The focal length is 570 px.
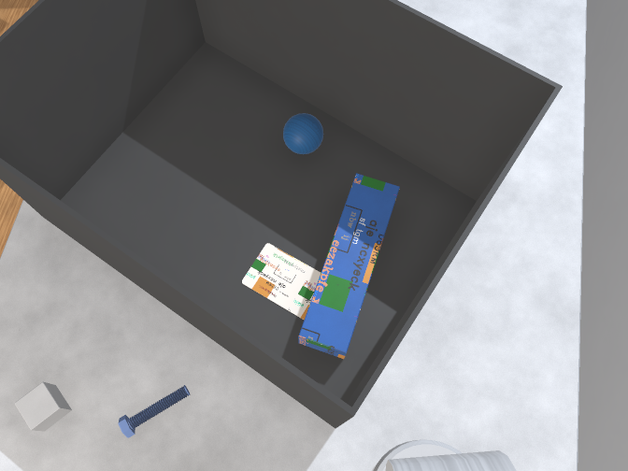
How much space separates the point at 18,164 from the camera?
1.818 feet

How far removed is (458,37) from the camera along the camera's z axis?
46.8 centimetres

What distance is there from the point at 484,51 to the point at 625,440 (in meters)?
0.511

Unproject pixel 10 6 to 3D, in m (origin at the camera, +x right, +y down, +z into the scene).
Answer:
(-0.810, -0.613, 1.499)

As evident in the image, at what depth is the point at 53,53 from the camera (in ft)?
1.692

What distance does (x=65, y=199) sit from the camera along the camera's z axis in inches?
25.44

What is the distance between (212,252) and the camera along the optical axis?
0.627 m

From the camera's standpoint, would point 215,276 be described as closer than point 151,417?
No

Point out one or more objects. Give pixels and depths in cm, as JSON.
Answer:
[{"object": "card", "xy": [282, 279], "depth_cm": 61.6}, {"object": "box", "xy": [349, 266], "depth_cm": 58.0}, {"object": "block", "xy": [43, 406], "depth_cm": 53.8}, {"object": "ball", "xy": [303, 134], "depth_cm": 63.2}]

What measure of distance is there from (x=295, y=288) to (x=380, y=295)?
0.300 ft

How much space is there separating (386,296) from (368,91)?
219 millimetres

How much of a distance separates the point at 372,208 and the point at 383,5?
0.204 m

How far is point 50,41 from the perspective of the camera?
0.505 m

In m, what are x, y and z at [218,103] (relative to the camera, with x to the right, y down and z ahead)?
(-0.117, -0.162, 0.695)

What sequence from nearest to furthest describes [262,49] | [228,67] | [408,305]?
1. [408,305]
2. [262,49]
3. [228,67]

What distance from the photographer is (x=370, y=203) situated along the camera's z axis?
0.606 metres

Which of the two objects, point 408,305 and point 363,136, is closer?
point 408,305

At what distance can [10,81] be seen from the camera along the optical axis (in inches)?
19.31
